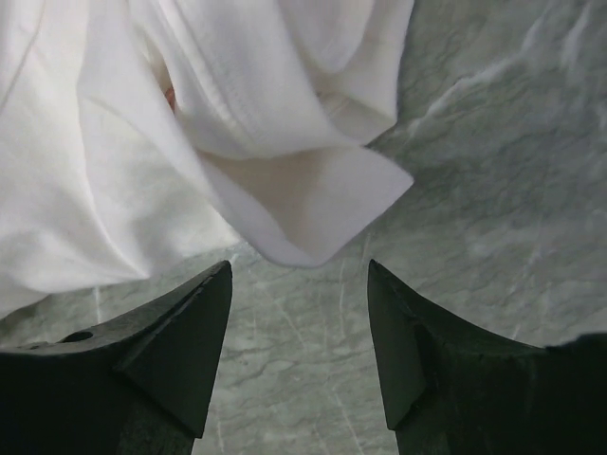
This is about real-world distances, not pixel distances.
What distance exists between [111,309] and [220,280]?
13.2 centimetres

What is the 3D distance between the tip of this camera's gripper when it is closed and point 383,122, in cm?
7.3

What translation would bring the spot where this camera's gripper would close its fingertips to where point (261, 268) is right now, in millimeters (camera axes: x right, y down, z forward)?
(-21, 5, 50)

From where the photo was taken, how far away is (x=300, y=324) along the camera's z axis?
0.209 metres

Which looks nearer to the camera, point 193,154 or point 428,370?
point 428,370

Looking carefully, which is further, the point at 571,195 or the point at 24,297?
the point at 24,297

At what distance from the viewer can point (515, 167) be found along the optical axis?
0.162m

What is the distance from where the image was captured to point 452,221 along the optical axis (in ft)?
0.575

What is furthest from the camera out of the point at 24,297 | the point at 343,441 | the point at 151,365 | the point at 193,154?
the point at 343,441

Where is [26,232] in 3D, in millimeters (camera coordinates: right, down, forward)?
(-131, 3, 169)

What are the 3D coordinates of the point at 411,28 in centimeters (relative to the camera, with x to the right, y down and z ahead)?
(4.0, -7.8, 14.7)

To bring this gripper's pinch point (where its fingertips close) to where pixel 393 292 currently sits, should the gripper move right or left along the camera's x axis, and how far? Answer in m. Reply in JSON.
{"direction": "right", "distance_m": 0.029}

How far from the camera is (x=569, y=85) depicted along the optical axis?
148mm

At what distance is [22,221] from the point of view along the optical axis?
167 millimetres

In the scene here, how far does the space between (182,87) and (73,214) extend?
113mm

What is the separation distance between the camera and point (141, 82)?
9.8cm

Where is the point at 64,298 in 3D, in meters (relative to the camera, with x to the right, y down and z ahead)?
(-0.151, 0.044, 0.225)

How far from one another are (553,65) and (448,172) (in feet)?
0.185

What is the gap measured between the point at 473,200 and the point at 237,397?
7.29 inches

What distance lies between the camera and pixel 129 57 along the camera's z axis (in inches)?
3.85

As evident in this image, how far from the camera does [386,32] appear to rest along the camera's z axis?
14.5 cm

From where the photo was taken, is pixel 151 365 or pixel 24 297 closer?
pixel 151 365

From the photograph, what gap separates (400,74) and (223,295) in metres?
0.113

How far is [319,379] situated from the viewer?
223 mm

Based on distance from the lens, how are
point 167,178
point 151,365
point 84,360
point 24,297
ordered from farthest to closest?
point 24,297, point 167,178, point 151,365, point 84,360

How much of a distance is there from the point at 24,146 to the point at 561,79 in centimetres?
22.8

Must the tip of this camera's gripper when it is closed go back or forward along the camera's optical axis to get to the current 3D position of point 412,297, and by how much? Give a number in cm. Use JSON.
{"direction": "back", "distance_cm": 4.4}
